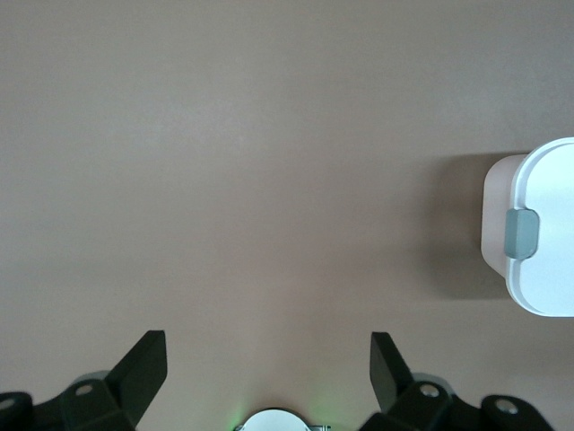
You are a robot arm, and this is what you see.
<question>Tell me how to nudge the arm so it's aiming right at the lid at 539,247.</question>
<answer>13.1 inches right / 0.0 inches up</answer>
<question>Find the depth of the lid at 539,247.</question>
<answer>17.6 inches</answer>
